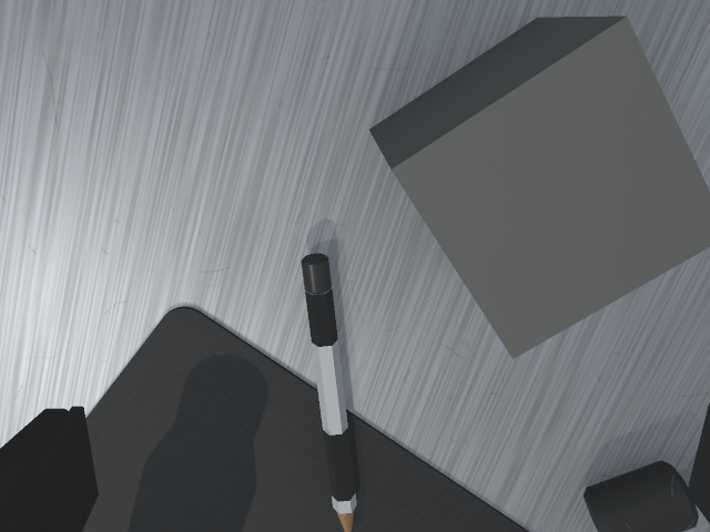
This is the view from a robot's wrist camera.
What's the z-distance of the block at x=553, y=175 from the camera? In cm, please.
roughly 16.9 centimeters
Depth of the pencil at x=330, y=385 from the viewer? In cm, please.
roughly 24.7 centimeters
Camera distance of the charger at x=643, y=501? In cm, please.
roughly 26.3 centimeters
distance camera point x=630, y=530
In cm, please.
roughly 26.4 centimeters
